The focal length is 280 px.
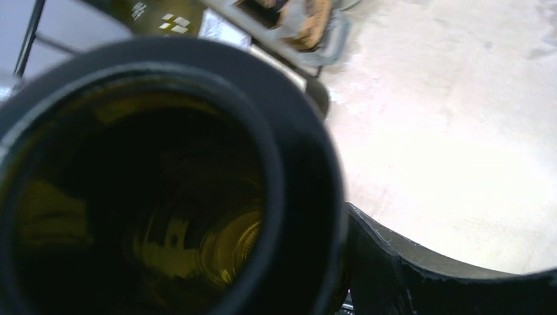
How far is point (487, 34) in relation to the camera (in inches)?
14.85

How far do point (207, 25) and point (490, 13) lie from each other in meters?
0.382

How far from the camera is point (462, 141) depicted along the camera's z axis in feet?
1.243

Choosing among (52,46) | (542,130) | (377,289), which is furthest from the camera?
(542,130)

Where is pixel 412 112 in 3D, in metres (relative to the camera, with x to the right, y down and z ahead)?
(0.178, -0.063, 0.384)

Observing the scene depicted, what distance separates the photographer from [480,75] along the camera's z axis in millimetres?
378

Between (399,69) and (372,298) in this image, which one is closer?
(372,298)

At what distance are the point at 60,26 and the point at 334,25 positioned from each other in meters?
0.262

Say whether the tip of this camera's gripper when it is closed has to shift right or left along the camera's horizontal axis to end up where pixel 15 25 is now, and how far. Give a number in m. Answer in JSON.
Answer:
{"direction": "left", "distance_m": 0.181}

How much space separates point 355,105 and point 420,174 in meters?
0.129

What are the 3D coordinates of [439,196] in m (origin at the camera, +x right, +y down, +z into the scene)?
(0.213, 0.051, 0.381)

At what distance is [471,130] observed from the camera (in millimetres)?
378

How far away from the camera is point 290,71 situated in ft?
0.973

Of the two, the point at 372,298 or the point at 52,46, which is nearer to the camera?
the point at 372,298

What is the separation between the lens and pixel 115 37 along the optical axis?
222 millimetres

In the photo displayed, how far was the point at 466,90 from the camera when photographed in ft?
1.243

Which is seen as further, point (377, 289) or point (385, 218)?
point (385, 218)

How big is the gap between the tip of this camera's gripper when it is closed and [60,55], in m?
0.205

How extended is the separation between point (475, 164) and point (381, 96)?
155mm

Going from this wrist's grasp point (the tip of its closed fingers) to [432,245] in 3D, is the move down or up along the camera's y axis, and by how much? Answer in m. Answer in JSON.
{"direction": "down", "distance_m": 0.093}

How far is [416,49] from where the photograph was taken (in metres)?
0.384

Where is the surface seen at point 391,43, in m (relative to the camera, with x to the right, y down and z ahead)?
(0.150, -0.158, 0.386)

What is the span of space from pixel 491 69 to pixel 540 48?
6.7 cm

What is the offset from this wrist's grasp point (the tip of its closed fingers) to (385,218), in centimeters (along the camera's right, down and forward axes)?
(14.8, 5.8, 23.8)

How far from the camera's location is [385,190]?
1.267 ft

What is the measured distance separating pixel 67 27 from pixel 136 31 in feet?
0.165

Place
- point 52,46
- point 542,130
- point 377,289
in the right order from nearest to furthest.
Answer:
point 377,289
point 52,46
point 542,130
